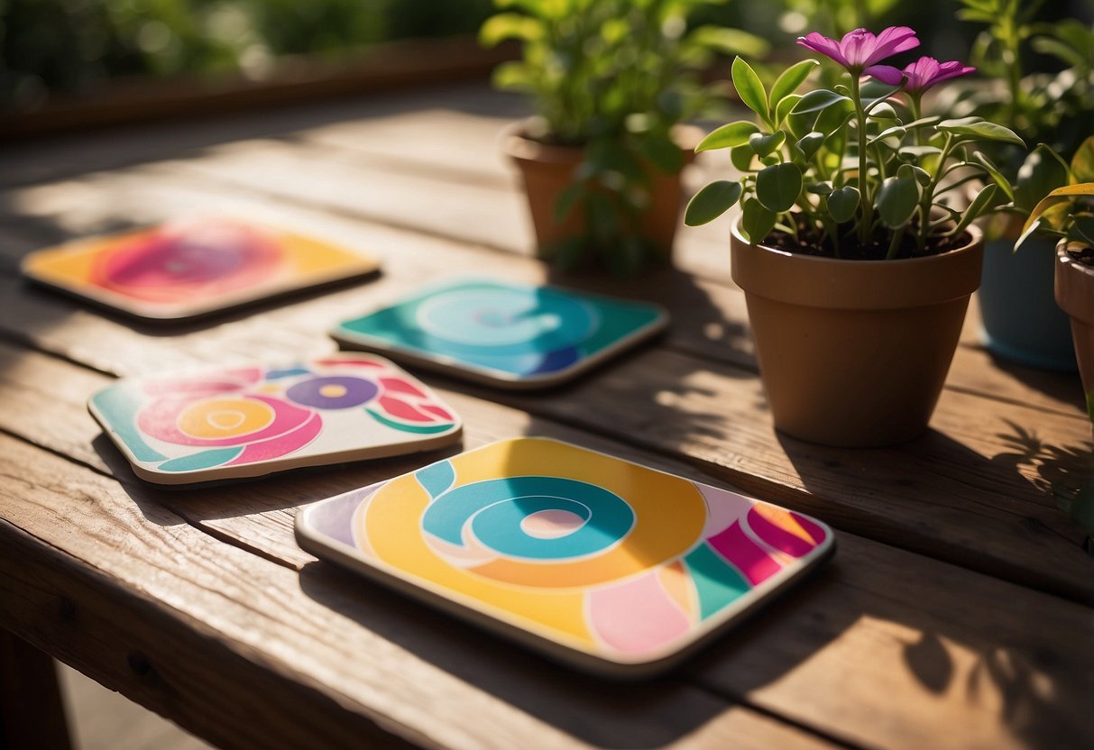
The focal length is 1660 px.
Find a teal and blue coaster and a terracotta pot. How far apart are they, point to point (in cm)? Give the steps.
Teal and blue coaster: at (504, 329), depth ≈ 56.3 cm
Terracotta pot: at (856, 337), depth ≈ 45.3 cm
Gap in the image plane ≈ 9.9 cm
Depth gap = 56.3 - 45.3 = 11.0 cm
Distance = √(gap in the image plane² + depth gap²) = √(9.9² + 11.0²) = 14.8 cm
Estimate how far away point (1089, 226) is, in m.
0.42
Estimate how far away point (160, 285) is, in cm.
61.8
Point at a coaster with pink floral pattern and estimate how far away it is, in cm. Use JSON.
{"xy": [271, 416], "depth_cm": 48.4}
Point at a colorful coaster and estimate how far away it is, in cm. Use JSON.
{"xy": [573, 548], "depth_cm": 41.0}
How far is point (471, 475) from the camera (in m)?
0.45
